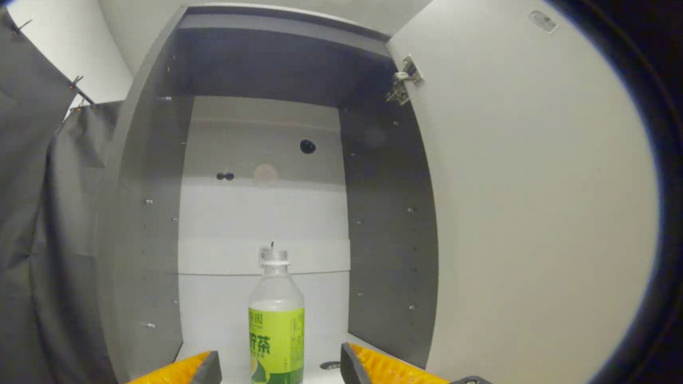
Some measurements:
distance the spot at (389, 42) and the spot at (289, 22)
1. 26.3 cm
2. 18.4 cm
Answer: 2.
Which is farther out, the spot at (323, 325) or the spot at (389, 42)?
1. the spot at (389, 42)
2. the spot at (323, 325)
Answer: 2.
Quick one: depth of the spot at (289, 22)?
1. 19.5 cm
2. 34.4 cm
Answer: 2.
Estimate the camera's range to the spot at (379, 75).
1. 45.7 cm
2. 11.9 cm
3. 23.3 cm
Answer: 1.
